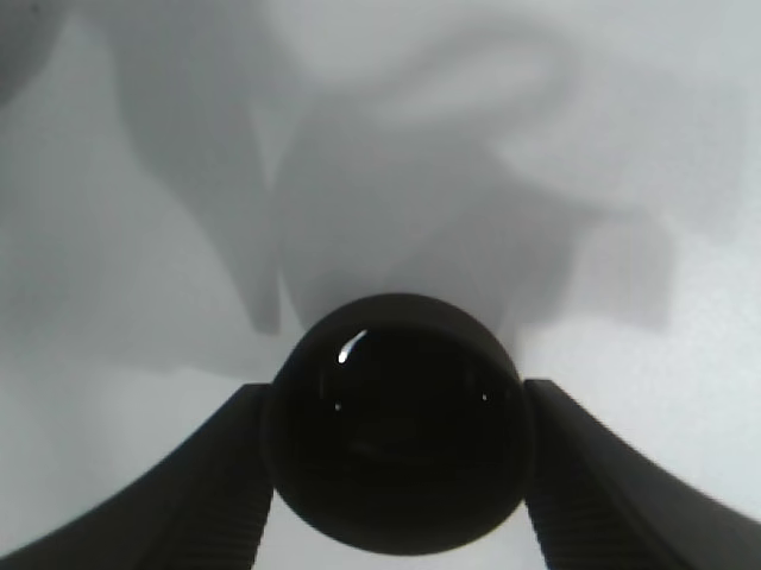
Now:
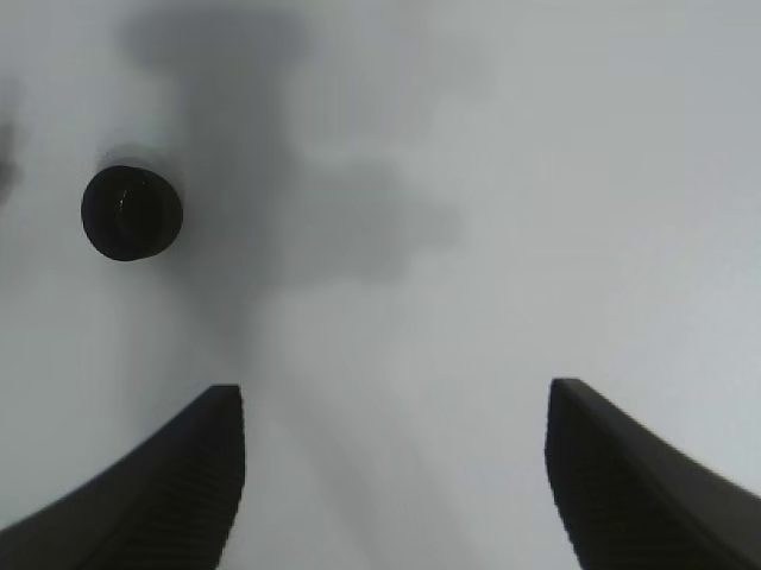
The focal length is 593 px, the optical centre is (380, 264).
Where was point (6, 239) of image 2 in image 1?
[41, 311]
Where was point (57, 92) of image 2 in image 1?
[271, 18]
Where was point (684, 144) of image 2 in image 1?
out of view
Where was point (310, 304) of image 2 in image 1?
out of view
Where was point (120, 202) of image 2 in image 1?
[388, 383]
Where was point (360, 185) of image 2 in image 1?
out of view
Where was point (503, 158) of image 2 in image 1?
out of view
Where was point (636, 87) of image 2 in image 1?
out of view
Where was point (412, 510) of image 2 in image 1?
out of view
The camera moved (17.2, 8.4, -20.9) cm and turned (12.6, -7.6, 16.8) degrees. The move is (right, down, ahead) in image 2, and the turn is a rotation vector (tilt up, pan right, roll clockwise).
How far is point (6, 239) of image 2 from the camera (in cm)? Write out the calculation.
Same point in image 1: (41, 311)
Lens distortion: small
Corrected for the turn = (41, 311) rotated by (-12.6, 7.6, -16.8) degrees = (168, 524)
Shift in y = 524 - 239 = 285 px
Pixels from centre = 524 - 264 = 260 px
Depth = (focal length * move down - pixels from centre * move ahead) / shift = (593 * 8.4 - 260 * (-20.9)) / 285 = (4981.2 - (-5434)) / 285 = 10415.2 / 285 = 36.5 cm
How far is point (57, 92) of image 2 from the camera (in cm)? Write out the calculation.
Same point in image 1: (271, 18)
Lens distortion: small
Corrected for the turn = (271, 18) rotated by (-12.6, 7.6, -16.8) degrees = (311, 189)
Shift in x = 311 - 57 = 254 px
Pixels from centre = 311 - 380 = -69 px
Depth = (focal length * move right - pixels from centre * move ahead) / shift = (593 * 17.2 - (-69) * (-20.9)) / 254 = (10199.6 - 1442.1) / 254 = 8757.5 / 254 = 34.5 cm
